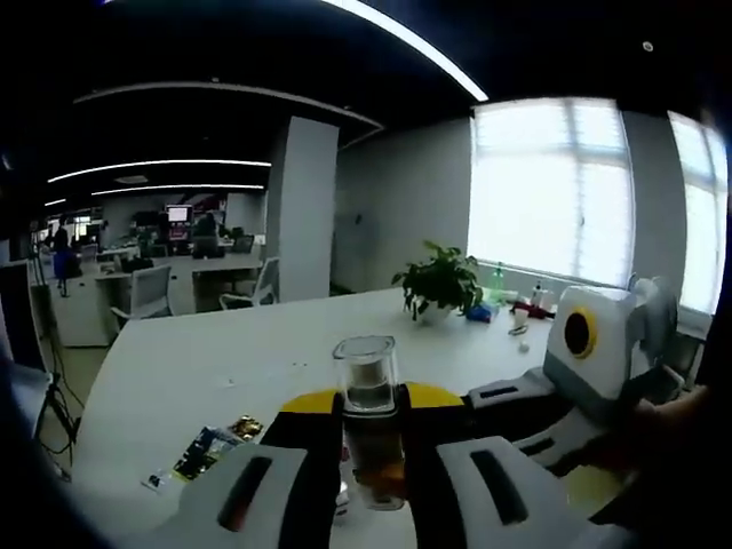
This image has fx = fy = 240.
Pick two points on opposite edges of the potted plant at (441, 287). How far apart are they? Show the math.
Actual size ~ 31.6 cm
Opposite edges: (415, 263), (467, 310)
Apparent size = sqrt((467 - 415)**2 + (310 - 263)**2) = 70 px
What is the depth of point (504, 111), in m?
1.893
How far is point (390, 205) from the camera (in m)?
3.233
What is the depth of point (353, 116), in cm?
272.0
